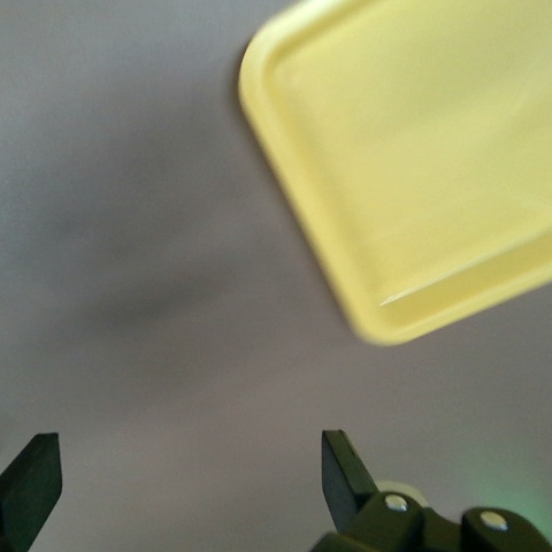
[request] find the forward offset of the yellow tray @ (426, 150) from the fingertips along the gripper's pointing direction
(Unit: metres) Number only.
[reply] 0.175
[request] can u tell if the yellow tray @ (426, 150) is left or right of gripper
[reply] right
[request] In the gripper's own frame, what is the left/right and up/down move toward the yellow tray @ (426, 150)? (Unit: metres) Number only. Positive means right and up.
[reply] (0.162, 0.134)
